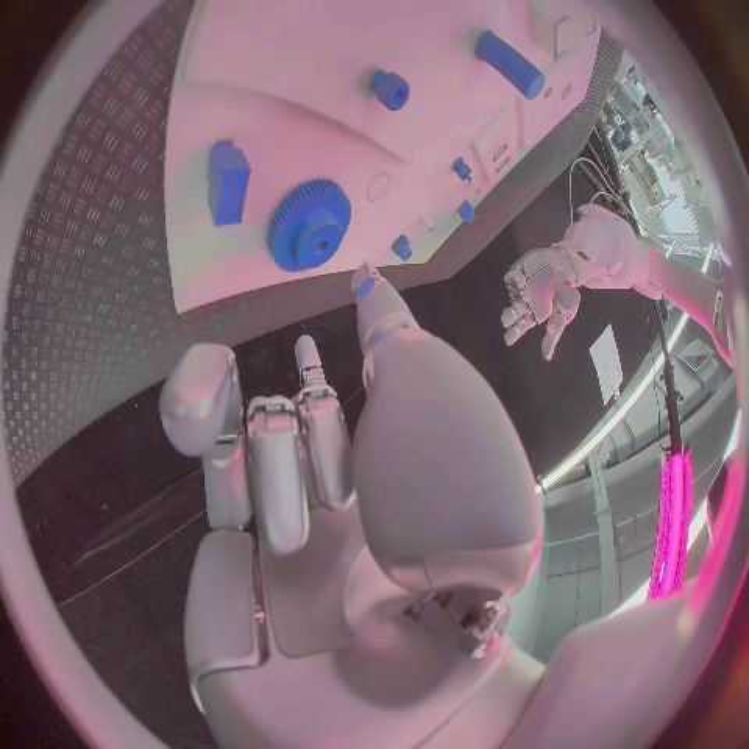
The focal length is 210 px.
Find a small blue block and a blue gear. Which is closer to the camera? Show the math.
Small blue block: at (230, 170), depth ≈ 5.1 cm
Blue gear: at (308, 227), depth ≈ 11.1 cm
Compare the depths: 5.1 < 11.1
Closer to the camera: small blue block
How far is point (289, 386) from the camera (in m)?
0.712
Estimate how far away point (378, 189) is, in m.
0.143
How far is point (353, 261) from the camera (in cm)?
21.7
